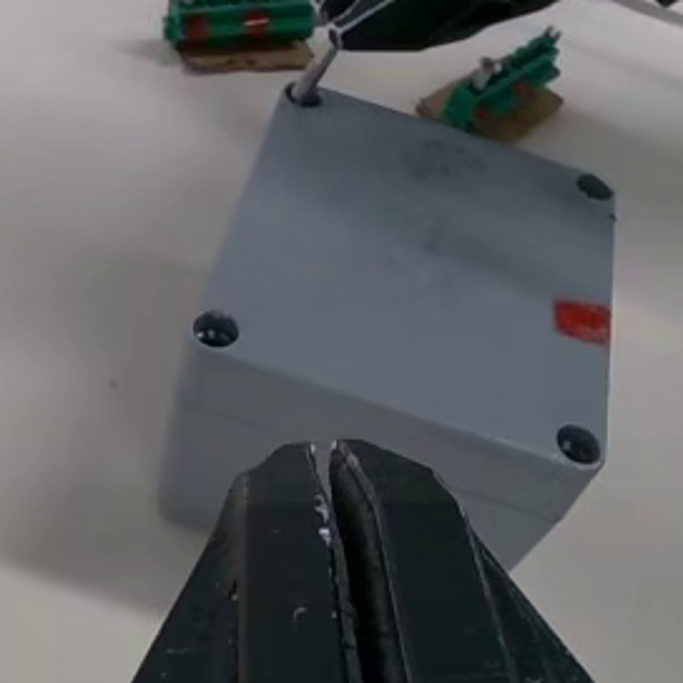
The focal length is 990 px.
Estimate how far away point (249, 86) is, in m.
0.288
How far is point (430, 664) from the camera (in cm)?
6.3
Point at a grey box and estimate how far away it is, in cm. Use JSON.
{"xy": [410, 287], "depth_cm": 17.0}
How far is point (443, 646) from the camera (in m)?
0.064
